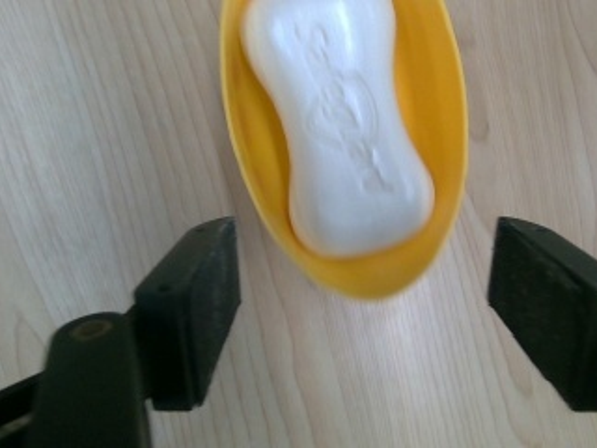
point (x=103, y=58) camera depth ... 0.17 meters
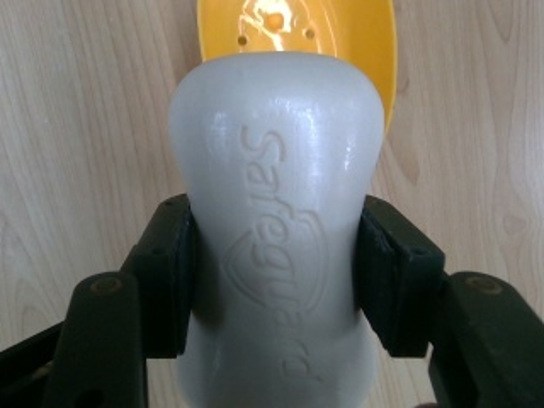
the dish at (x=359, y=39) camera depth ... 0.18 meters
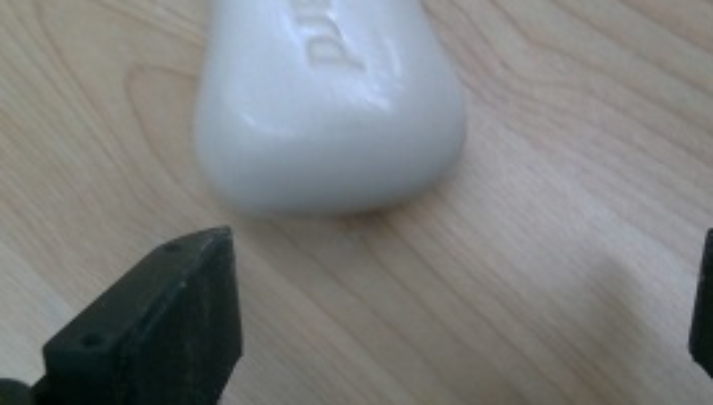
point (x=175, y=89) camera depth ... 0.14 meters
